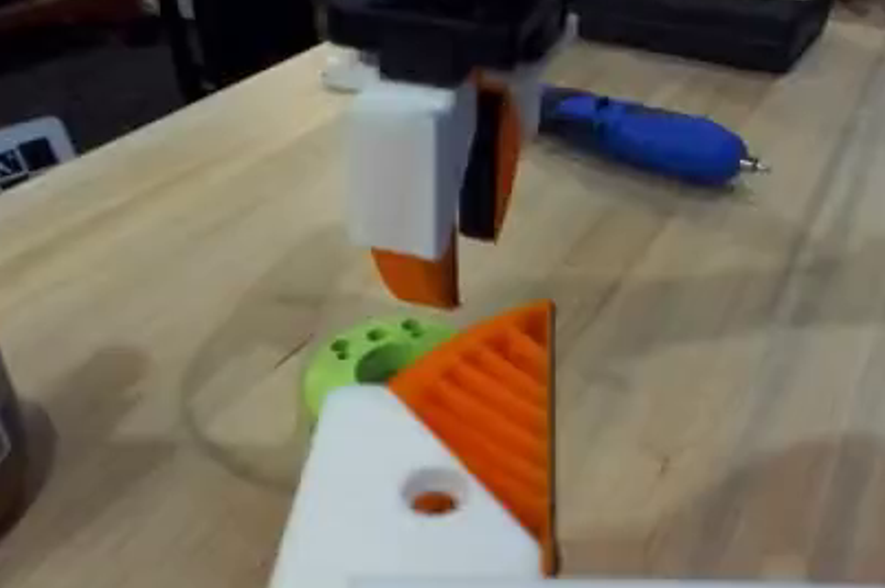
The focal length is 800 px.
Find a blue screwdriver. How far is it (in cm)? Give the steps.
Pixel: (677, 145)
Endpoints: (644, 170), (658, 110)
Size in the image = √((658 − 644)² + (170 − 110)²) = 62 px
True size ≈ 4.5 cm
Distance = focal length × true size / size in the image = 800 × 4.5 / 62 = 58.1 cm
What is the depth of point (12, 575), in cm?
33.2
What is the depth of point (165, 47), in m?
3.602
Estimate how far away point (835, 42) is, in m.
0.841
